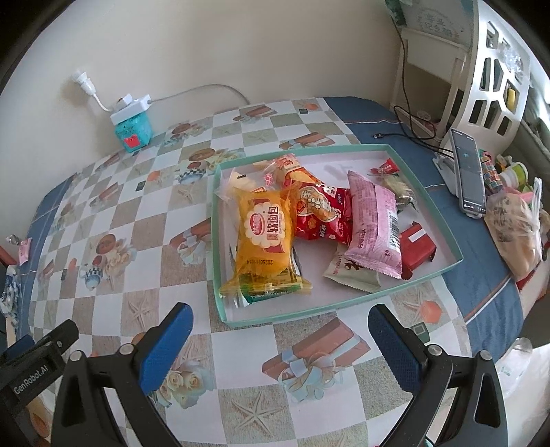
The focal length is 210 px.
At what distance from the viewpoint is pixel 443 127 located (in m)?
0.343

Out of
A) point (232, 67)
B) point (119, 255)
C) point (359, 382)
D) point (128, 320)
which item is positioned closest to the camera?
point (359, 382)

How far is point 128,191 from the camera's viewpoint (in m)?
0.333

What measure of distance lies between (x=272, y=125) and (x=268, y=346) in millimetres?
410

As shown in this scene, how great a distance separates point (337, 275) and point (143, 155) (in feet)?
1.604

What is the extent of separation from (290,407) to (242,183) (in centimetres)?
25.2

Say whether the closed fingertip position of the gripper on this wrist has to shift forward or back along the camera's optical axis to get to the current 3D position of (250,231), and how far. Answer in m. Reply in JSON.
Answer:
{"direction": "forward", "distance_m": 0.039}

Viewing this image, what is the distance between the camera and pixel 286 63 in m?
0.395

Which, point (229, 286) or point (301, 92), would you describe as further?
point (301, 92)

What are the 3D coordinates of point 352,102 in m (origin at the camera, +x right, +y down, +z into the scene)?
(0.205, -0.388, 0.469)

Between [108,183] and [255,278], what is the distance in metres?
0.458

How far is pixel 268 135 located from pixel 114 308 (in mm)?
398

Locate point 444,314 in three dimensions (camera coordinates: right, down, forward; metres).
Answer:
(0.194, 0.085, 0.181)

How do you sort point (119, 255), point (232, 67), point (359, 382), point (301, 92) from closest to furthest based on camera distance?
point (359, 382) → point (119, 255) → point (232, 67) → point (301, 92)

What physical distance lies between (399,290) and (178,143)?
1.624 ft

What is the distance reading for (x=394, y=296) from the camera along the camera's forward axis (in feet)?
0.679

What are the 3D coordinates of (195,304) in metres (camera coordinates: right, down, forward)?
(-0.094, 0.070, 0.219)

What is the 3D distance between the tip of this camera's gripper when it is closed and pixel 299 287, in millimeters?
52

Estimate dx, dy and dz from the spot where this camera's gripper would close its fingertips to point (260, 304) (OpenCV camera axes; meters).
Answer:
(-0.020, 0.028, 0.084)

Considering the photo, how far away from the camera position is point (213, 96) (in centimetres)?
43.1

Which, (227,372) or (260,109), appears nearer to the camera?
(227,372)

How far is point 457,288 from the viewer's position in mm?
201

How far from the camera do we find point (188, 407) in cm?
15.2

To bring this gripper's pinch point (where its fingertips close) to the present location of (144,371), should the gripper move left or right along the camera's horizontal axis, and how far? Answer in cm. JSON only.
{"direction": "left", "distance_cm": 5.1}

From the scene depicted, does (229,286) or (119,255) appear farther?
(119,255)

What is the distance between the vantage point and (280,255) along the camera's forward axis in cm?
16.3

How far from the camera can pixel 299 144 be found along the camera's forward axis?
14.00 inches
